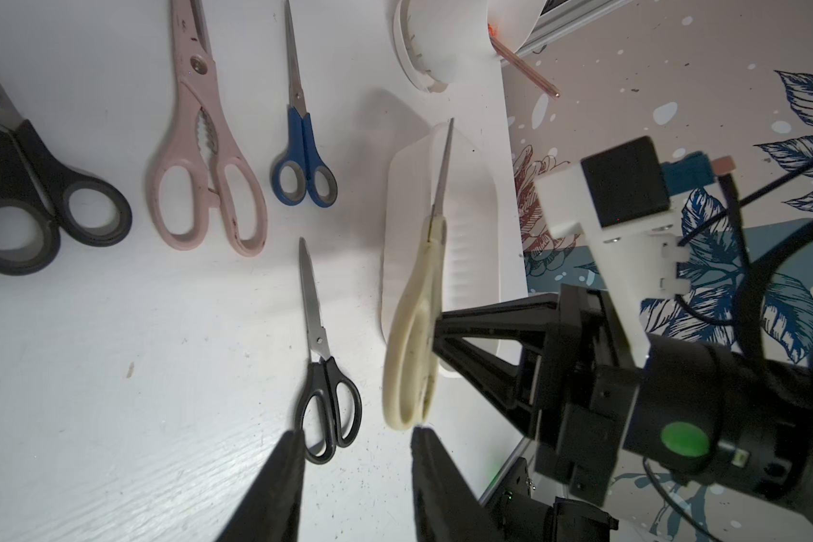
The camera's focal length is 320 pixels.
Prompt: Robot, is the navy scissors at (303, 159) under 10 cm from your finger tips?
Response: no

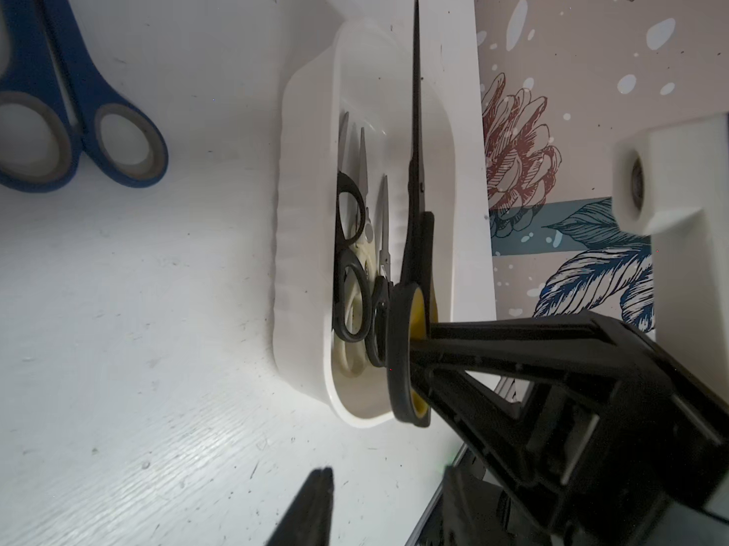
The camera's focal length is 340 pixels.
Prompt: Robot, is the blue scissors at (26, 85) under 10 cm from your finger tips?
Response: no

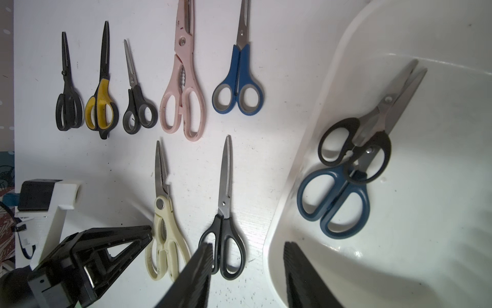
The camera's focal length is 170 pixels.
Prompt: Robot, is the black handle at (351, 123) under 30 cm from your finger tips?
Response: yes

